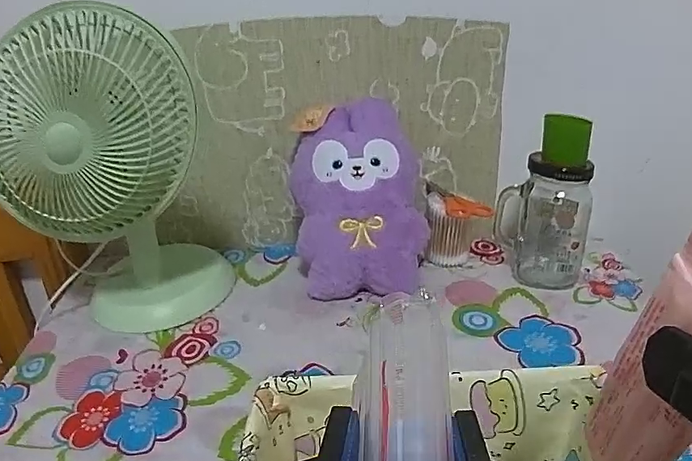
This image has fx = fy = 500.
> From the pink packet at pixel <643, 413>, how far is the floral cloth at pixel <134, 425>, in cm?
35.8
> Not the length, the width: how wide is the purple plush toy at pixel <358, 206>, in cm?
13.0
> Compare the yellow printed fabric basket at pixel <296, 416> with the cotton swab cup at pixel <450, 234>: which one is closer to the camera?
yellow printed fabric basket
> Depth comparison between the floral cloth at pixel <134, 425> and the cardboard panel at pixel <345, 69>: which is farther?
cardboard panel
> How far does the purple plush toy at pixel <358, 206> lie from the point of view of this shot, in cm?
48.9
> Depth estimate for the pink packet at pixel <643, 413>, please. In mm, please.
141
